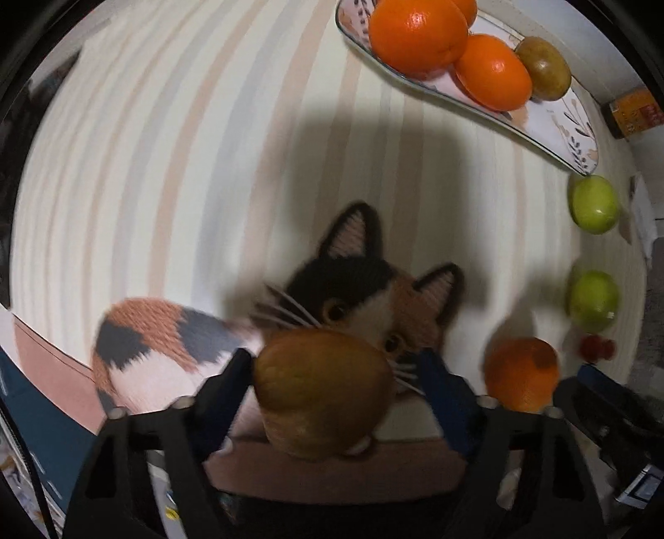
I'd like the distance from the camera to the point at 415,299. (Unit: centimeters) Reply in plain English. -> Around 14.9 centimeters.
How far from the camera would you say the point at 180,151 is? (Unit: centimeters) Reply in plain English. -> The point at 180,151 sits about 13.1 centimeters away.
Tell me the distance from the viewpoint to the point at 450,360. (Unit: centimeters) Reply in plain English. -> It's roughly 15.4 centimeters from the lens.
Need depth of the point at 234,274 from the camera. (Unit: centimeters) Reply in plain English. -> 14.1 centimeters.
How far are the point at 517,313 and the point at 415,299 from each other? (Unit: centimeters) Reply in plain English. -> Close to 9.2 centimeters.
